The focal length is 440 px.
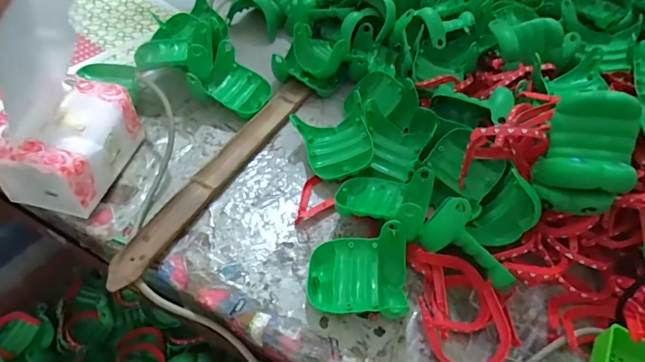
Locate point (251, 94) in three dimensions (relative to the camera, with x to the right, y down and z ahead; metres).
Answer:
(-0.096, -0.119, 0.601)

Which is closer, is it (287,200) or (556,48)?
(287,200)

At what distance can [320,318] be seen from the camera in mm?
430

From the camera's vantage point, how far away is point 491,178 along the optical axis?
49.8cm

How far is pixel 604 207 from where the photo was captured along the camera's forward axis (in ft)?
1.42

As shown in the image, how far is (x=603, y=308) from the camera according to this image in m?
0.44

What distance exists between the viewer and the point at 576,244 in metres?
0.45

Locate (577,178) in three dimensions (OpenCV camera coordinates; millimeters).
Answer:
(239, -2, 413)

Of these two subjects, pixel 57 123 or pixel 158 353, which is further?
pixel 158 353

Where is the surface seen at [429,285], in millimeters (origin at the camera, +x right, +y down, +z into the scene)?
(110, 107, 451)

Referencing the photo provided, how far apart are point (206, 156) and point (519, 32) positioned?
46.8 cm

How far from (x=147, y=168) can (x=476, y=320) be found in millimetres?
399

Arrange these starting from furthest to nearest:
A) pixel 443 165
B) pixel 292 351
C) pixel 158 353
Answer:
pixel 158 353
pixel 443 165
pixel 292 351

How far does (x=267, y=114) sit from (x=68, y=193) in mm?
254

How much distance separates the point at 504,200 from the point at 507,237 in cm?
4.2

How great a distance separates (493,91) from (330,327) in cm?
36.0

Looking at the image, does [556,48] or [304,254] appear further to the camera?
[556,48]

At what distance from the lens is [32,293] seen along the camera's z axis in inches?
33.31

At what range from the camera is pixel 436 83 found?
583 millimetres

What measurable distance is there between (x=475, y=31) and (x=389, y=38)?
16.3 centimetres

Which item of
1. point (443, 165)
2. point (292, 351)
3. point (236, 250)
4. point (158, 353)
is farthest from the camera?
point (158, 353)

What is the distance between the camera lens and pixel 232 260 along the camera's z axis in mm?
461

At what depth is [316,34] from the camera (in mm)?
737
